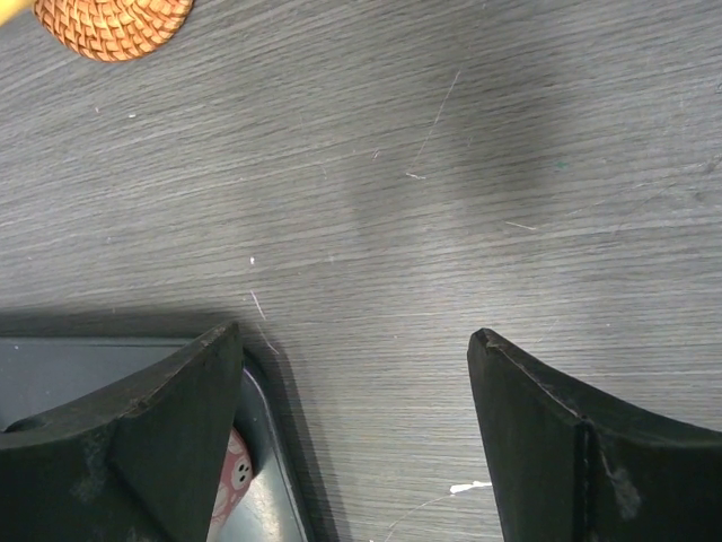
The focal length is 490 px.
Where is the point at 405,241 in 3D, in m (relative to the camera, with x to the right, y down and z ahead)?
(0.020, -0.013, 0.215)

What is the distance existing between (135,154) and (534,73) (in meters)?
0.19

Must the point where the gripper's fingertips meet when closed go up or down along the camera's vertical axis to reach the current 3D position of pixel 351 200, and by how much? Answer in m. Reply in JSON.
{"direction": "up", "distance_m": 0.051}

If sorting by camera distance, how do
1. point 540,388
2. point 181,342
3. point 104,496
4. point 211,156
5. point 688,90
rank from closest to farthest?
point 104,496
point 540,388
point 688,90
point 211,156
point 181,342

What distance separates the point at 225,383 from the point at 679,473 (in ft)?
0.35

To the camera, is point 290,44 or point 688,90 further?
point 290,44

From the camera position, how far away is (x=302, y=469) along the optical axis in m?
0.30

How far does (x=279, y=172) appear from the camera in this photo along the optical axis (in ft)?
0.73

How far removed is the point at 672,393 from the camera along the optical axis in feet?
0.66

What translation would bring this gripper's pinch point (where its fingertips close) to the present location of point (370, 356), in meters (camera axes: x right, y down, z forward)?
(0.007, 0.023, 0.097)

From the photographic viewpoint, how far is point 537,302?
20.5cm

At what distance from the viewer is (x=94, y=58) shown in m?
0.23

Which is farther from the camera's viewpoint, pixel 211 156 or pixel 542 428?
pixel 211 156

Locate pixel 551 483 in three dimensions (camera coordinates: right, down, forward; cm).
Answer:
(3.4, 3.8, 8.5)

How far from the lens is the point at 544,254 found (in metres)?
0.20

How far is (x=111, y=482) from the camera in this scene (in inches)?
2.86

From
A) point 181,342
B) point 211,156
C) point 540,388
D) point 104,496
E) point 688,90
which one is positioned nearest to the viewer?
point 104,496

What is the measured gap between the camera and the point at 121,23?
0.21 m

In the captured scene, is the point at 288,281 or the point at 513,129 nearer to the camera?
the point at 513,129

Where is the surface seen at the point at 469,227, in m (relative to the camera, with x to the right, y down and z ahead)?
(0.045, -0.018, 0.203)

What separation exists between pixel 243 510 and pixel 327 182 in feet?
0.80

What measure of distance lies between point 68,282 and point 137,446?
0.875 ft

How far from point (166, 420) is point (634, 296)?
17.6 cm

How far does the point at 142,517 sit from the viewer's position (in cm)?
8.3

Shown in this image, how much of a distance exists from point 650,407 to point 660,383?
13 mm

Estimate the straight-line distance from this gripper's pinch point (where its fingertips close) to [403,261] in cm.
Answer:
7.7

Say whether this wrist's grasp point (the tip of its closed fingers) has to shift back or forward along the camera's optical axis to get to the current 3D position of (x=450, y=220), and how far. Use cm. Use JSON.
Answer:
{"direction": "forward", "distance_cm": 5.5}
